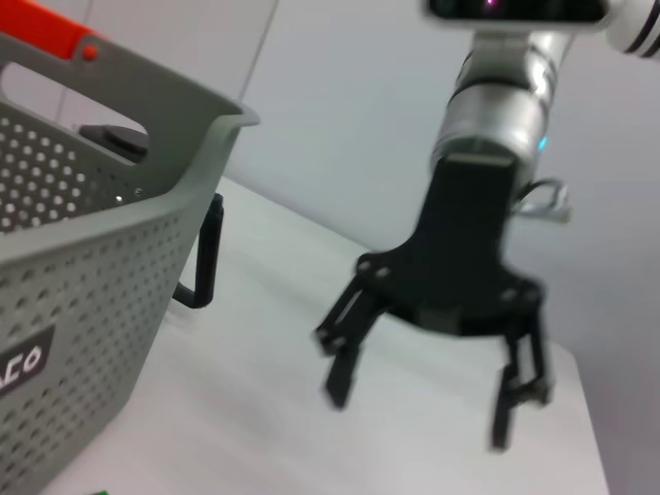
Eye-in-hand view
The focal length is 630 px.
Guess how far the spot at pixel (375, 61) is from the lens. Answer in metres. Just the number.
0.858
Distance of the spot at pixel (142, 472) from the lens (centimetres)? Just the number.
34.0
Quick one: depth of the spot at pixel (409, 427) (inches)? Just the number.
19.5
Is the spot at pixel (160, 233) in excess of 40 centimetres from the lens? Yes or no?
No.
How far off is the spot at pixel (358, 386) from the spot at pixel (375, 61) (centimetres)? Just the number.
50.3
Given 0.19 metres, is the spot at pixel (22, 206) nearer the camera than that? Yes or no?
No.
